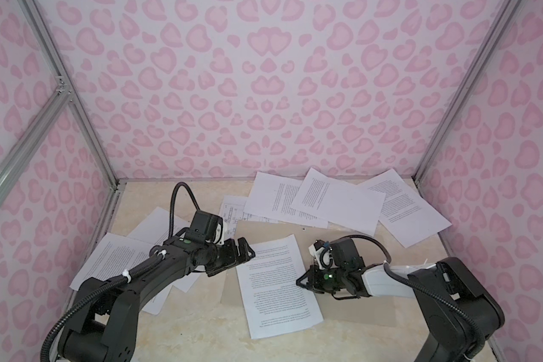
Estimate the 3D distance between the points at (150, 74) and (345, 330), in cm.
92.3
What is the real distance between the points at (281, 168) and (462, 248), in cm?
66.2
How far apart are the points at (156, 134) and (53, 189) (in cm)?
36.6
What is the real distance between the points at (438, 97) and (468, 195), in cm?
32.6
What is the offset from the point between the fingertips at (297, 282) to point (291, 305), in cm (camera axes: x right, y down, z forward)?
-2.4, 5.6, -4.4
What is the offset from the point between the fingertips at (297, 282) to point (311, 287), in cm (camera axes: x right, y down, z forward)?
2.1, -1.1, -10.7
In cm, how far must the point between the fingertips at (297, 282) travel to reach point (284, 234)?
17.4
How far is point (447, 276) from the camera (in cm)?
55.7
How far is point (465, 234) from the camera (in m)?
1.020
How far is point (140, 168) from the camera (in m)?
1.232
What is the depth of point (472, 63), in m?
0.922
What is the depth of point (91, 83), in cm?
96.9
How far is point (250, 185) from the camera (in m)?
1.219
